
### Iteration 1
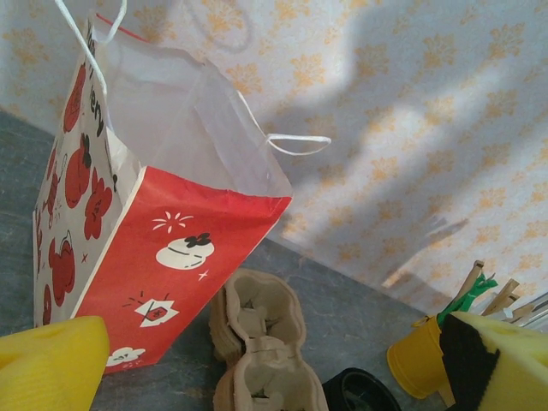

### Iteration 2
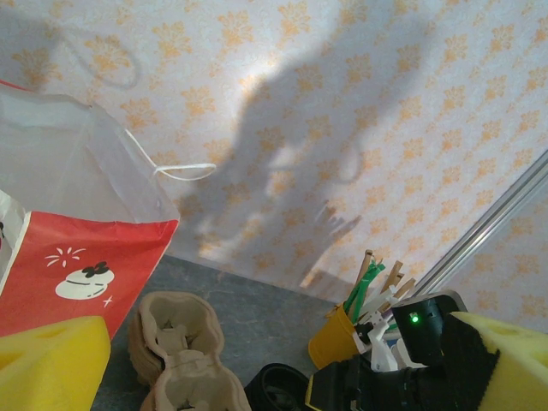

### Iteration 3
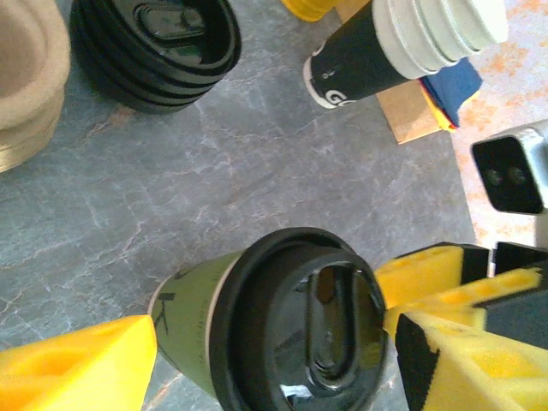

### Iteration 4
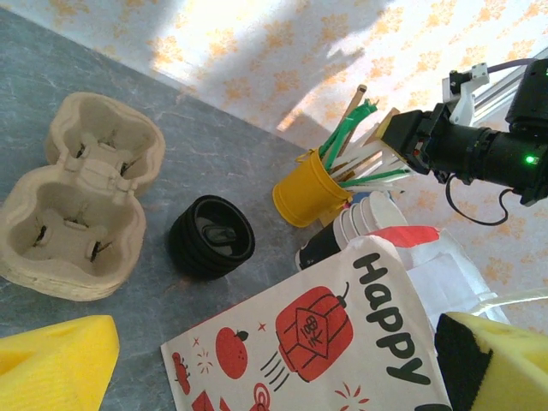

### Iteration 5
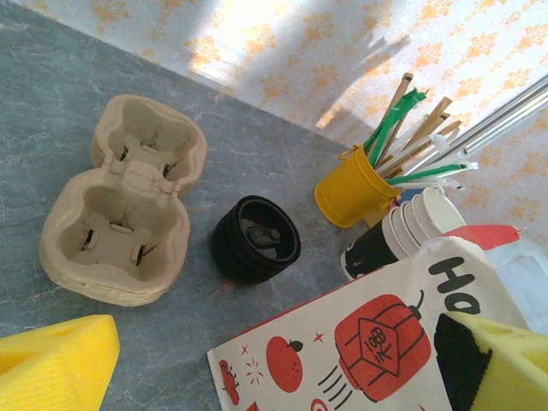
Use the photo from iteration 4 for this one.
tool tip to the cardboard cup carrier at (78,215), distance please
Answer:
284 mm
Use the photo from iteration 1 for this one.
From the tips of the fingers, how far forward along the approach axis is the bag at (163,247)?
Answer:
114 mm
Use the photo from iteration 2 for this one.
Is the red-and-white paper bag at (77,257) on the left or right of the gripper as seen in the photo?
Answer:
Left
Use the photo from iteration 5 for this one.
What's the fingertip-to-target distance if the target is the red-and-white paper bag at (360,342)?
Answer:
119 mm
